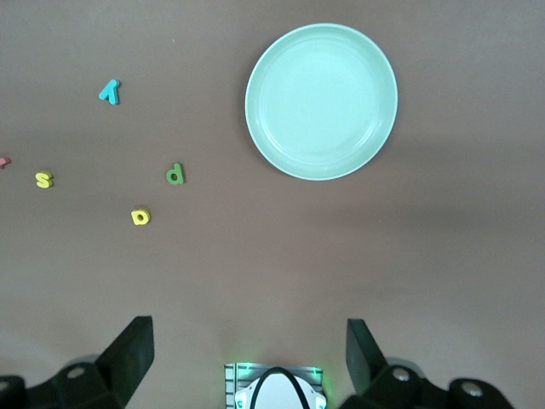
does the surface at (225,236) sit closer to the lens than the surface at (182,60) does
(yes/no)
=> no
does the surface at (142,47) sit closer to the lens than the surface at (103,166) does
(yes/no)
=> yes
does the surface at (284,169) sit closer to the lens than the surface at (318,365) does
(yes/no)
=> yes
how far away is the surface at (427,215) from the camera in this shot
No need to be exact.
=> 52cm
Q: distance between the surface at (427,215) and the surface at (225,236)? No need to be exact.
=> 32cm
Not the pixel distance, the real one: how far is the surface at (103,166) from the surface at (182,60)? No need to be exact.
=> 20cm
